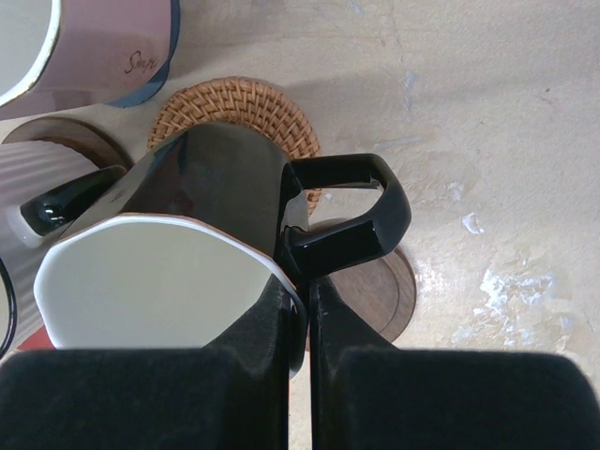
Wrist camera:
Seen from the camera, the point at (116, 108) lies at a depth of 8.9in.
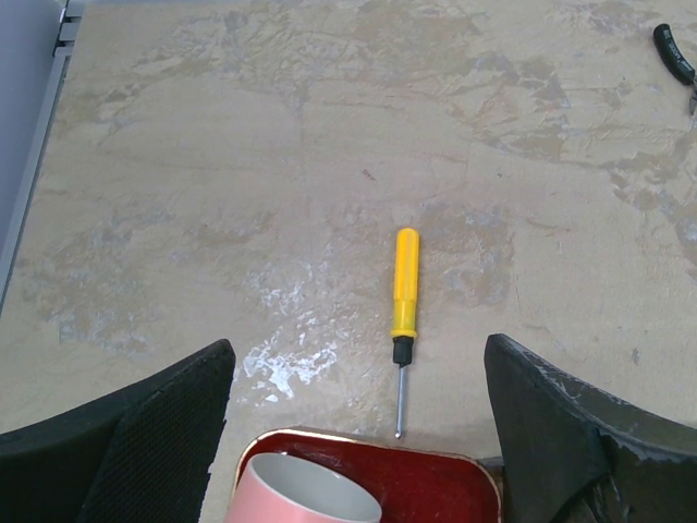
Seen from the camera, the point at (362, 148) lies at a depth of 15.3in.
